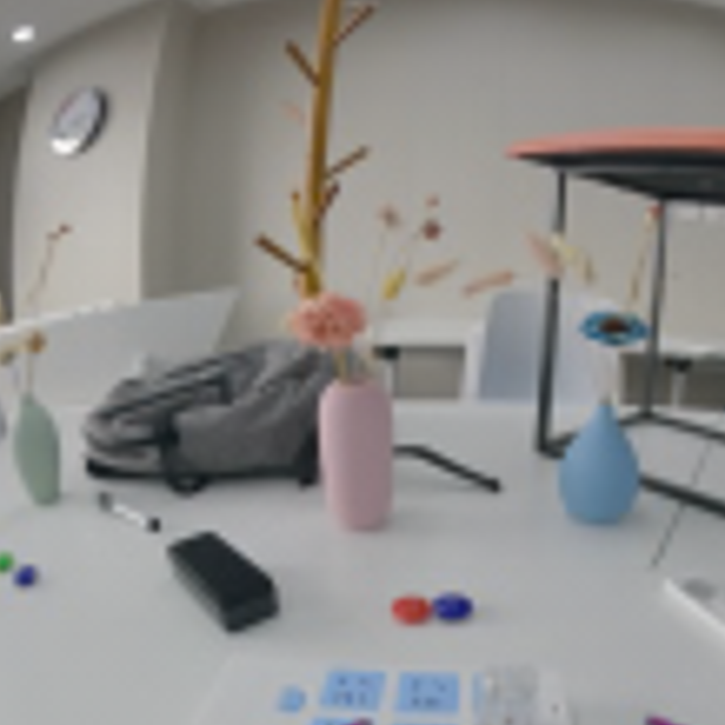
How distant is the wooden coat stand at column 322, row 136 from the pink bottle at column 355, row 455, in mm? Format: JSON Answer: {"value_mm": 949}
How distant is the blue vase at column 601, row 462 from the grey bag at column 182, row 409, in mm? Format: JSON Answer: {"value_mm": 547}
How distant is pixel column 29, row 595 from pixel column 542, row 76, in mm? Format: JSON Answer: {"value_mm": 2959}
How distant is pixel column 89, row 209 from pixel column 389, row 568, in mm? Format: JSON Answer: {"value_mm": 2838}
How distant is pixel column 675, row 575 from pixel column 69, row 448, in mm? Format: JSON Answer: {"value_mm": 1027}
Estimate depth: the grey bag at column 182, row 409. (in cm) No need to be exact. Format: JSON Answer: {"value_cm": 78}
